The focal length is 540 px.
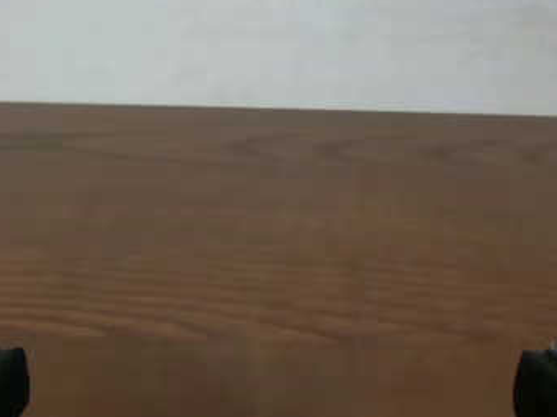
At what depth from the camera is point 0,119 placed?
0.566 meters

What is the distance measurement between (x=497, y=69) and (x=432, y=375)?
1.340 ft

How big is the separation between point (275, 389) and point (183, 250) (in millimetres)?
136

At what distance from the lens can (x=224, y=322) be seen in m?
0.333

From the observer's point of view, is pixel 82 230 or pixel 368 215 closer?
pixel 82 230

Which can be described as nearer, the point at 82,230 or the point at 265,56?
the point at 82,230

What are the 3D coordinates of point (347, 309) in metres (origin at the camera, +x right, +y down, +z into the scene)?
(0.044, 0.065, 0.346)

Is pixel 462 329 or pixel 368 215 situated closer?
pixel 462 329

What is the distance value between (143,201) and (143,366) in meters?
0.173

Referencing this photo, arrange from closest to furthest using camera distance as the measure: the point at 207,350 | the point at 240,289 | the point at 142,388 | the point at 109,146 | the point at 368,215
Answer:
the point at 142,388 → the point at 207,350 → the point at 240,289 → the point at 368,215 → the point at 109,146

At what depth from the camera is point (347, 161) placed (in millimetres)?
512

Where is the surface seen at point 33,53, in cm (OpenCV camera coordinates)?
(-26.8, -17.0, 57.5)

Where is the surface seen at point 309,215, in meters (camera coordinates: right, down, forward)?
(0.025, 0.006, 0.433)

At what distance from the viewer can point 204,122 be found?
57.3 cm

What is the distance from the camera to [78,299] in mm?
345

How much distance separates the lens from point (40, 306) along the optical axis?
0.338 meters

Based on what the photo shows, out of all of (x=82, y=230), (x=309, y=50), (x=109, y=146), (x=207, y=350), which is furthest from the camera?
(x=309, y=50)

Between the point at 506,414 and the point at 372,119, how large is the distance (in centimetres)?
37.5

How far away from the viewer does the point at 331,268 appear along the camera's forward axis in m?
0.380

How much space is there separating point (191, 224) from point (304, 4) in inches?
10.94

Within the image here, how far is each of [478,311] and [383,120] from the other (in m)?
0.294

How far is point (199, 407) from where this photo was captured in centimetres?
28.3

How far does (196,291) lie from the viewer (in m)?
0.356
